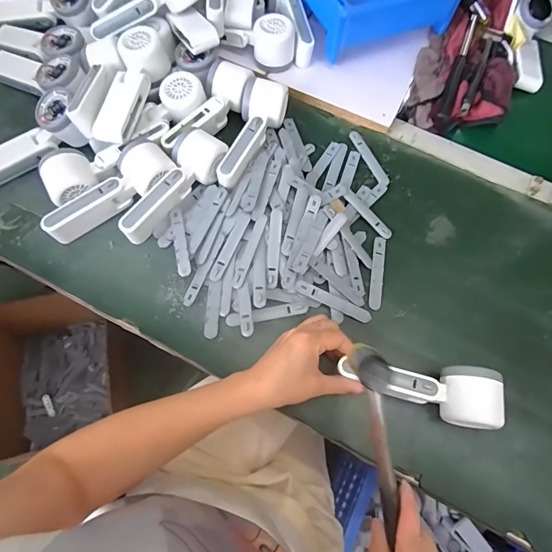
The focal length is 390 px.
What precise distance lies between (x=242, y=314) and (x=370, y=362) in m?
0.196

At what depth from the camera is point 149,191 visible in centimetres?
47.3

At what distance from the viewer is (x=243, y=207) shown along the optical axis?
49.0 centimetres

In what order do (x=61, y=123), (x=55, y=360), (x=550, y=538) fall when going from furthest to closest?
(x=55, y=360), (x=61, y=123), (x=550, y=538)

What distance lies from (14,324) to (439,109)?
3.561 feet

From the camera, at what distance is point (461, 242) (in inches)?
19.99

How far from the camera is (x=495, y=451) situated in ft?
1.347

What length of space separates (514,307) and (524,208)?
5.60 inches

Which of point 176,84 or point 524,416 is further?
point 176,84

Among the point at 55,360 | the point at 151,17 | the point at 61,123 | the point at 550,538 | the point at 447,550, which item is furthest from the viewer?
the point at 55,360

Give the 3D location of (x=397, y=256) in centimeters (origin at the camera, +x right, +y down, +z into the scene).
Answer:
(15.3, -2.4, 49.4)

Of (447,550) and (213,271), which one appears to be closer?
(213,271)

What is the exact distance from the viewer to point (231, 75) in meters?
0.534

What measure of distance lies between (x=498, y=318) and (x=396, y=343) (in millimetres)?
136

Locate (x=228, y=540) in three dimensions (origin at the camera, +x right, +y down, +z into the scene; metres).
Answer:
(-0.036, 0.200, 0.294)

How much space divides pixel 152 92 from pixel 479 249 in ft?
1.582

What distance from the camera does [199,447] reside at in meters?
0.475

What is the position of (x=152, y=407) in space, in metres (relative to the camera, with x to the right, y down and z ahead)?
(-0.121, 0.129, 0.383)

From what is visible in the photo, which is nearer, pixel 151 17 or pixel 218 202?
pixel 218 202

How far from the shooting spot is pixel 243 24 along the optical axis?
0.555 m

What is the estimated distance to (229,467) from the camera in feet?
1.592

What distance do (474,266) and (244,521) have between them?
0.398 meters

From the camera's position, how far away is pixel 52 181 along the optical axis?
18.13 inches
